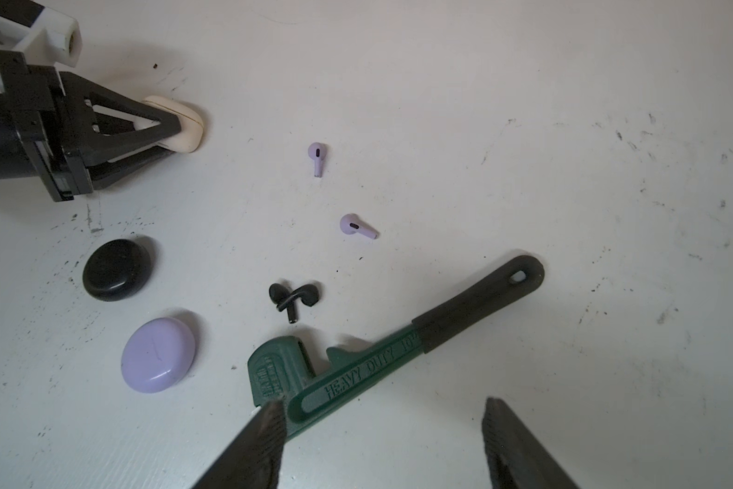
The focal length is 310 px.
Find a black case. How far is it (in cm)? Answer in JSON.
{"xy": [117, 269], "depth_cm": 25.2}
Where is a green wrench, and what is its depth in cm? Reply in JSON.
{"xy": [361, 370], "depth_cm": 21.4}
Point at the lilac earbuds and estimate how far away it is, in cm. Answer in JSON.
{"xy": [317, 155], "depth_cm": 28.9}
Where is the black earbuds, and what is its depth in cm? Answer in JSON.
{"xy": [289, 299], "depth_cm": 23.8}
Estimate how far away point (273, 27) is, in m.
0.387
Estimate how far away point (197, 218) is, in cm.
28.7
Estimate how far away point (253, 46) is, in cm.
37.4
